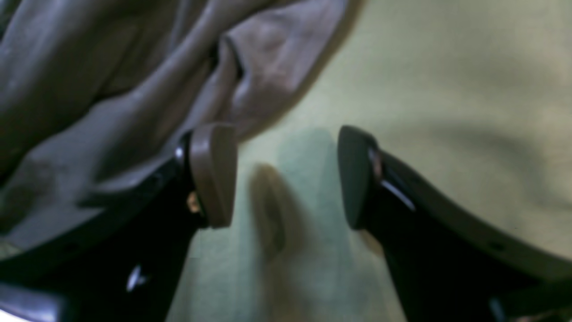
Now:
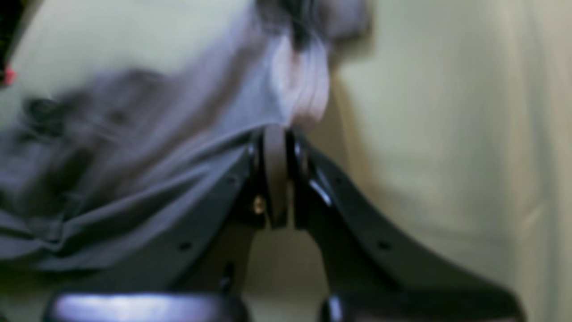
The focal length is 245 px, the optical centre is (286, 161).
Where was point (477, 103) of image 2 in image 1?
out of view
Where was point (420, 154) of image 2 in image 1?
[551, 69]
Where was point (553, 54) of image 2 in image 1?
out of view
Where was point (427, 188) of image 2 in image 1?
[558, 139]
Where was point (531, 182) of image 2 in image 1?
out of view
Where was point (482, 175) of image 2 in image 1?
out of view
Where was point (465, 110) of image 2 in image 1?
out of view
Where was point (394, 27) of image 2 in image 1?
out of view
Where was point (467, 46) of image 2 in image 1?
out of view
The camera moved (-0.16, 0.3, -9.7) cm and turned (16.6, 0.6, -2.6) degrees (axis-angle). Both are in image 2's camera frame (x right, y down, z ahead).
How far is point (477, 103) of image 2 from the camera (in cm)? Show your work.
Same point in image 1: out of view, so can't triangulate
Depth by eye ≈ 20.2 cm
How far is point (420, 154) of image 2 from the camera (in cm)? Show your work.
Same point in image 1: (551, 69)
Lens distortion: too large to triangulate
Depth by eye ≈ 20.3 cm
